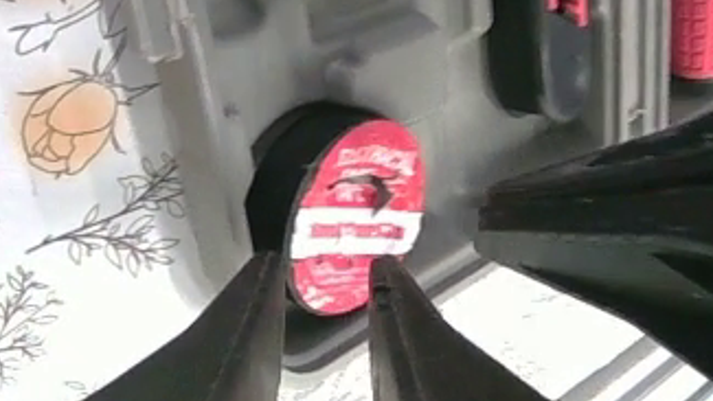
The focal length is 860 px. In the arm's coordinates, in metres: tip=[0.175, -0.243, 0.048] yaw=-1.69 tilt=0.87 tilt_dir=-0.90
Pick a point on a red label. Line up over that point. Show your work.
Red label: pixel (365, 202)
Going straight down, the gripper lands at: (270, 245)
Gap right in the image ≈ 0.026 m
Gap up in the image ≈ 0.002 m
Image right, in the arm's axes = (cos(yaw), sin(yaw)) = (cos(-1.69), sin(-1.69)) = (-0.119, -0.993)
Image up, in the arm's axes = (-sin(yaw), cos(yaw)) = (0.993, -0.119)
Move = gap right · image right + gap up · image up = 0.026 · (-0.119, -0.993) + 0.002 · (0.993, -0.119) = (-0.001, -0.026) m
Goal = tip + move = (0.175, -0.243) + (-0.001, -0.026) = (0.174, -0.269) m
Distance to move = √((-0.001)² + (-0.026)²) = 0.026 m
Lined up before moving (within 0.02 m)? 0.026 ≥ 0.02, so no
